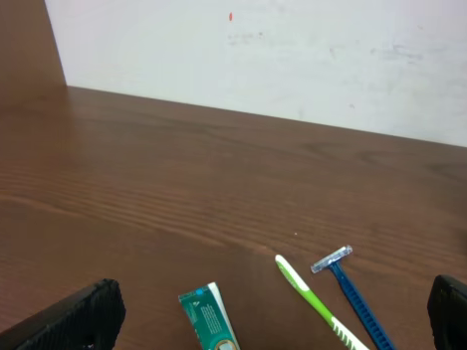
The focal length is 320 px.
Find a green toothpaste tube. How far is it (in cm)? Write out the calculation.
Pixel: (202, 303)
Opposite edges: (196, 332), (229, 319)
Size in pixels = √((229 - 196)² + (332 - 319)²) = 35 px
Actual size ≈ 2.6 cm
Distance from the camera = focal length × actual size / size in pixels = 320 × 2.6 / 35 = 23.8 cm
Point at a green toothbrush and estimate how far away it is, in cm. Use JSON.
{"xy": [352, 343], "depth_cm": 24.5}
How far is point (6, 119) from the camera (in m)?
0.53
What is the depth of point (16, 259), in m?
0.30
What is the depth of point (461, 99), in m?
0.54
